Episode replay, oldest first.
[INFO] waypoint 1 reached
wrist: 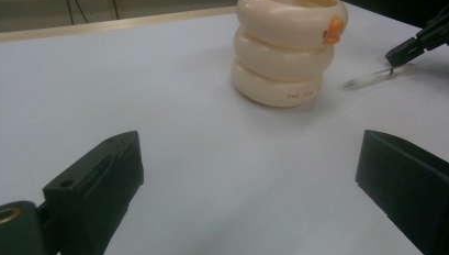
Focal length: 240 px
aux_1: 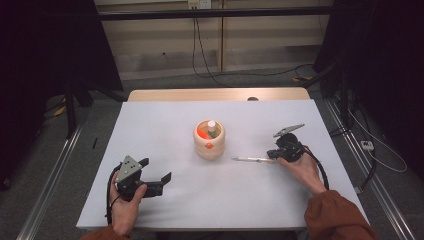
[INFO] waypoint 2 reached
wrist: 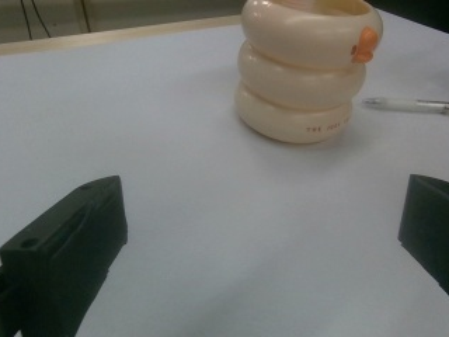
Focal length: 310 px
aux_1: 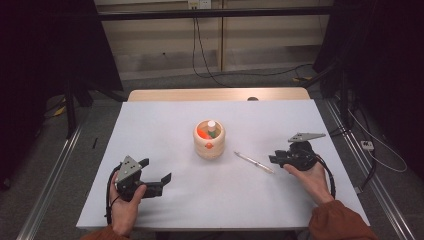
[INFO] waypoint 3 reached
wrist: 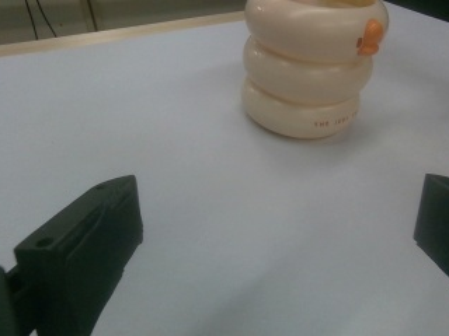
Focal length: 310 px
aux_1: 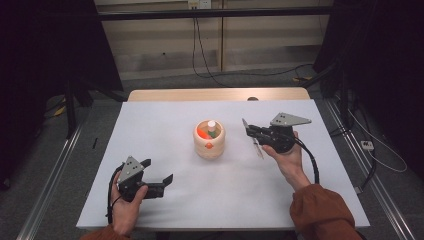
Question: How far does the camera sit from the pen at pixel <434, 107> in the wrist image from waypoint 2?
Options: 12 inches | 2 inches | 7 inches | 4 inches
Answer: 12 inches

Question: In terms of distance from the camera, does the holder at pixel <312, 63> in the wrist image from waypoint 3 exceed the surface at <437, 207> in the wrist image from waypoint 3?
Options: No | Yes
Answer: Yes

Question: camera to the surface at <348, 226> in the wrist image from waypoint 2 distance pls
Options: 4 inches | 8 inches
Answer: 8 inches

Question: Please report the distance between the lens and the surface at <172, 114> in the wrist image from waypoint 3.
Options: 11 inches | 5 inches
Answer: 11 inches

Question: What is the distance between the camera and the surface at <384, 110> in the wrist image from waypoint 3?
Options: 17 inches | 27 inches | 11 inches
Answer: 11 inches

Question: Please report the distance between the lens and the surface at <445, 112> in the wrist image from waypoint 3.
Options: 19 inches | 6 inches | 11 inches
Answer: 11 inches

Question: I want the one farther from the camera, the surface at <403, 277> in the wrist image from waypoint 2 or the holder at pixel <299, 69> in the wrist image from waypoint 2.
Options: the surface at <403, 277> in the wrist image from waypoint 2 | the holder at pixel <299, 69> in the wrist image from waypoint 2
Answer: the holder at pixel <299, 69> in the wrist image from waypoint 2

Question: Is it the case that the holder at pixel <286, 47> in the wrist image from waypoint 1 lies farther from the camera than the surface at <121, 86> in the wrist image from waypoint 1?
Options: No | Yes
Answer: No

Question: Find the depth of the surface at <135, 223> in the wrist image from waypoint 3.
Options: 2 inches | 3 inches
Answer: 3 inches

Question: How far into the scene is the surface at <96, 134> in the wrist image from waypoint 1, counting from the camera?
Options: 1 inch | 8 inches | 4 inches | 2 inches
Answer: 8 inches

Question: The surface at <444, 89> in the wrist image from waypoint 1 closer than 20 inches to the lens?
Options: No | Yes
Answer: Yes

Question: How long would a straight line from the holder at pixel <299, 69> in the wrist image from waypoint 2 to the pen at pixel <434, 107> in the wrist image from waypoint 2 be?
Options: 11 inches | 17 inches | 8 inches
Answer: 8 inches

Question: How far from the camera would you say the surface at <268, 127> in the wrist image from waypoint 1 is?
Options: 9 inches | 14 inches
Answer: 9 inches

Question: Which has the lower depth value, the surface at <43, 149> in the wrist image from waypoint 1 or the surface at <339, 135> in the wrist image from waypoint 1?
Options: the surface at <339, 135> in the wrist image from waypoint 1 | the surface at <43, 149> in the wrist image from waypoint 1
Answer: the surface at <43, 149> in the wrist image from waypoint 1

